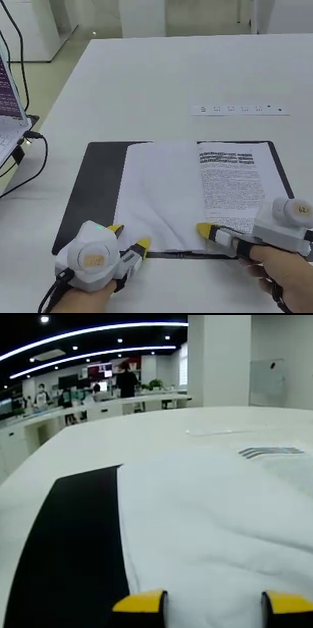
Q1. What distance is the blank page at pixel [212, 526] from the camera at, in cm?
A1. roughly 17.1 cm

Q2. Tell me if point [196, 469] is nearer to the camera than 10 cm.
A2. no

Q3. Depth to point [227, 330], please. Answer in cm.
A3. roughly 237.2 cm

